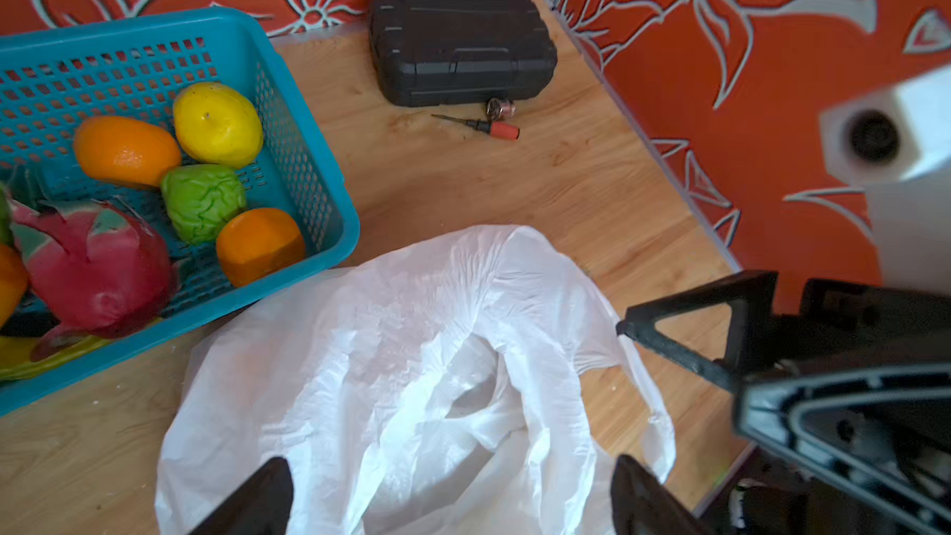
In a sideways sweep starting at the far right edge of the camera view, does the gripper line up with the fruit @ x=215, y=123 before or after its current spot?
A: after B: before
A: after
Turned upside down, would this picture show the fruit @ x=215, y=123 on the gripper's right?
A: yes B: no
A: yes
